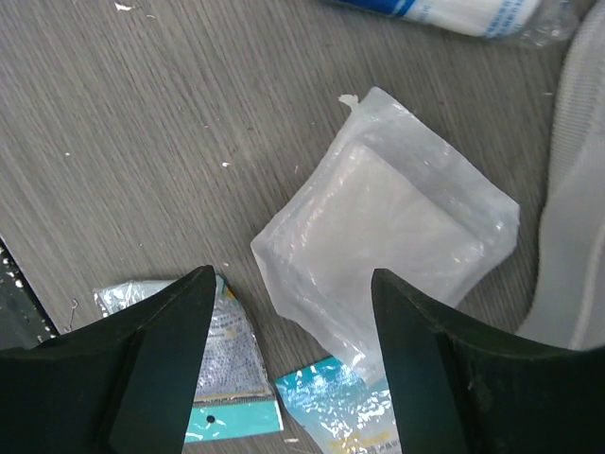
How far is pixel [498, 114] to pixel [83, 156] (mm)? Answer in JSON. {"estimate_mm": 191}
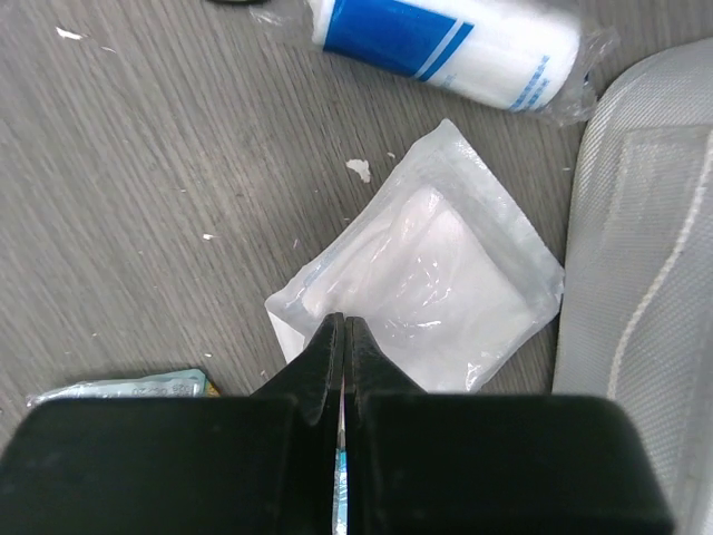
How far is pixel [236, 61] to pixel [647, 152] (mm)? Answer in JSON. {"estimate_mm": 136}
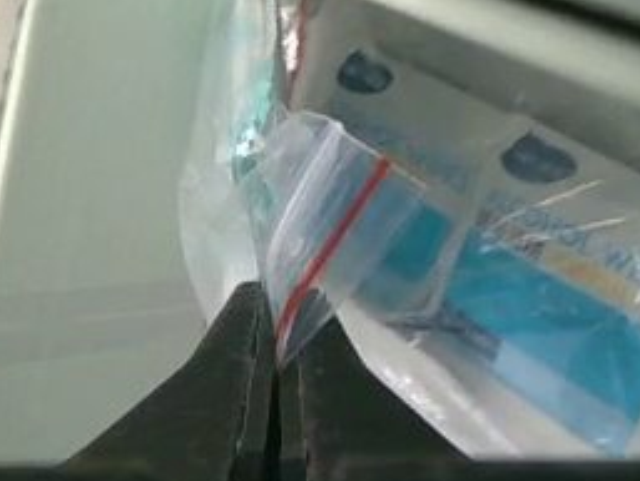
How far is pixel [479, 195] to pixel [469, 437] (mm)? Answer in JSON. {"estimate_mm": 45}
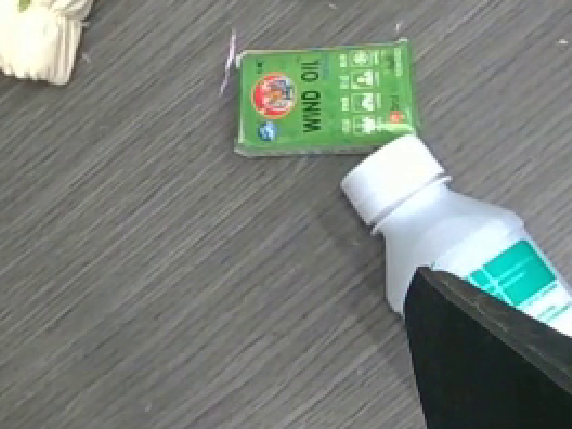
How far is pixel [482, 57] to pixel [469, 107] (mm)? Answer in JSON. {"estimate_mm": 18}
